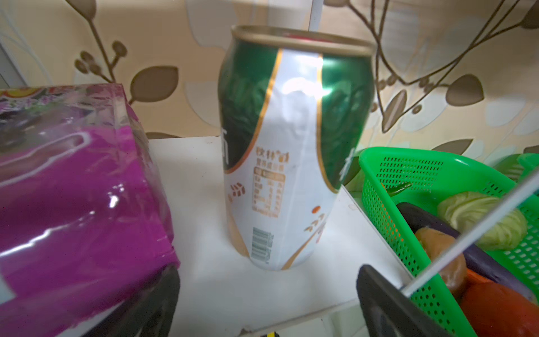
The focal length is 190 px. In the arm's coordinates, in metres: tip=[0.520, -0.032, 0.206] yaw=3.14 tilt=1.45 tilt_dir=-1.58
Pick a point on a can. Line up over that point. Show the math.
Can: at (296, 88)
Where the gripper would land: (264, 300)
Gap right in the image ≈ 0.003 m
Gap up in the image ≈ 0.013 m
Image right, in the arm's axes = (cos(yaw), sin(yaw)) = (cos(3.14), sin(3.14)) = (-1.000, 0.002)
Image up, in the arm's axes = (-sin(yaw), cos(yaw)) = (-0.002, -1.000)
Move = gap right * image right + gap up * image up = 0.003 * (-1.000, 0.002) + 0.013 * (-0.002, -1.000) = (-0.003, -0.013) m
Target = tip + move = (0.520, -0.032) + (-0.003, -0.013) = (0.517, -0.045) m
Distance to move = sqrt((-0.003)^2 + (-0.013)^2) = 0.013 m
Lined up before moving (within 0.02 m)? 0.013 < 0.02, so yes
